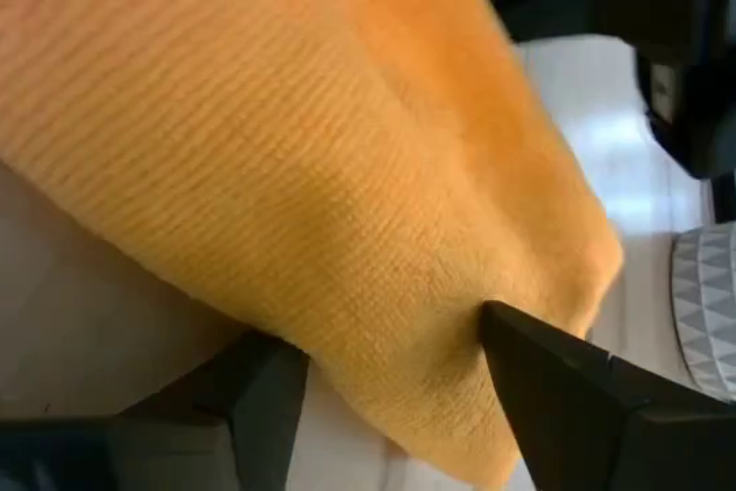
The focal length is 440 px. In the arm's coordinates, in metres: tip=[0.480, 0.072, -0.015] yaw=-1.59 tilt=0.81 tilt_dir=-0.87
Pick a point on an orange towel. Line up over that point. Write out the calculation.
Orange towel: pixel (394, 314)
Where the gripper would land: (407, 321)
Gap right in the picture ~ -0.013 m
Gap up in the picture ~ 0.002 m
Picture right, in the arm's axes = (cos(yaw), sin(yaw)) = (cos(-1.59), sin(-1.59)) = (-0.019, -1.000)
Picture up, in the arm's axes = (-sin(yaw), cos(yaw)) = (1.000, -0.019)
Move = gap right * picture right + gap up * picture up = -0.013 * (-0.019, -1.000) + 0.002 * (1.000, -0.019) = (0.002, 0.013) m
Target = tip + move = (0.480, 0.072) + (0.002, 0.013) = (0.482, 0.085) m
Length of the move = sqrt(0.002**2 + 0.013**2) = 0.013 m
Lined up before the move (within 0.02 m)? 0.013 < 0.02, so yes
